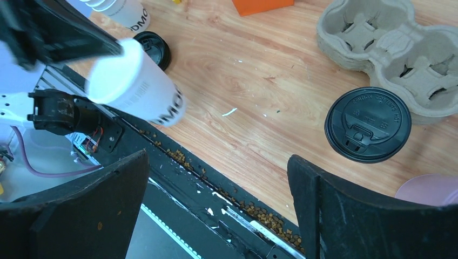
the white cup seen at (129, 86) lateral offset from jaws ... 10.0 cm left
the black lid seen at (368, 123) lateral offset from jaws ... 16.8 cm right
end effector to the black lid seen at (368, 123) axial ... 9.2 cm
